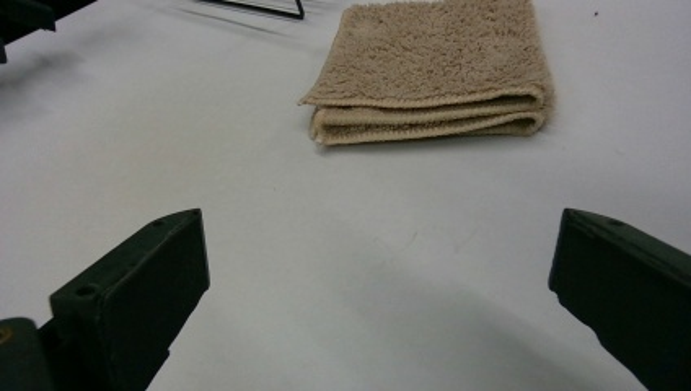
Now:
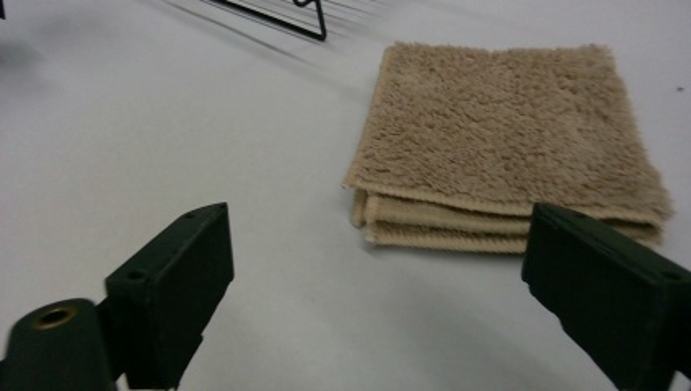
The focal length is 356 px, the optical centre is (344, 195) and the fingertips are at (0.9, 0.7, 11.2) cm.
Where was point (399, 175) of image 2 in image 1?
[342, 91]
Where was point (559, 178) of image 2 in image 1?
[468, 77]
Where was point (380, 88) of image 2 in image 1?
[337, 39]
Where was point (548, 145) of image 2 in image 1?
[465, 58]
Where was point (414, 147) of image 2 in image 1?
[356, 71]
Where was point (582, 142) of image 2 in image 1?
[495, 54]
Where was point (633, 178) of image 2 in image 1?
[524, 67]
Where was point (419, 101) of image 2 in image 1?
[366, 42]
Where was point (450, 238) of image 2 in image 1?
[381, 132]
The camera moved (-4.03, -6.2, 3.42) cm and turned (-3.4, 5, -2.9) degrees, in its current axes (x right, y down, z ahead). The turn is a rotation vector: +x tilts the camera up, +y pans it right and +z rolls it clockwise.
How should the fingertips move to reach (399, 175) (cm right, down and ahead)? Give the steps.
In image 1: (342, 91)
Lens distortion: small
With the camera's turn undone = (342, 91) rotated by (3.4, -5, 2.9) degrees = (316, 66)
Disparity in y = 66 - 175 = -109 px
Pixels from centre = 66 - 195 = -129 px
Depth = (focal length · move down - pixels from centre · move ahead) / disparity = (356 · (-6.2) - (-129) · 3.42) / (-109) = (-2207.2 - (-441.18)) / (-109) = -1766.02 / (-109) = 16.2 cm
Right of the camera = (x - centre x) · depth / focal length = (399 - 344) · 16.2 / 356 = 2.5 cm
Down from the camera = (y - centre y) · depth / focal length = (175 - 195) · 16.2 / 356 = -0.9 cm
From the fingertips = (right, down, depth) - fingertips = (2.5, -0.9, 16.2) - (0.9, 0.7, 11.2) = (1.6, -1.6, 5.0) cm
If I closed now, would that point be between the fingertips? no
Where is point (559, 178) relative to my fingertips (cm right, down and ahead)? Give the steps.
In image 1: (468, 77)
Lens distortion: small
With the camera's turn undone = (468, 77) rotated by (3.4, -5, 2.9) degrees = (443, 62)
Disparity in x = 443 - 559 = -116 px
Pixels from centre = 443 - 344 = 99 px
Depth = (focal length · move right - pixels from centre · move ahead) / disparity = (356 · (-4.03) - 99 · 3.42) / (-116) = (-1434.68 - 338.58) / (-116) = -1773.26 / (-116) = 15.3 cm
Right of the camera = (x - centre x) · depth / focal length = (559 - 344) · 15.3 / 356 = 9.2 cm
Down from the camera = (y - centre y) · depth / focal length = (178 - 195) · 15.3 / 356 = -0.7 cm
From the fingertips = (right, down, depth) - fingertips = (9.2, -0.7, 15.3) - (0.9, 0.7, 11.2) = (8.3, -1.4, 4.1) cm
If I closed now, would that point be between the fingertips? no
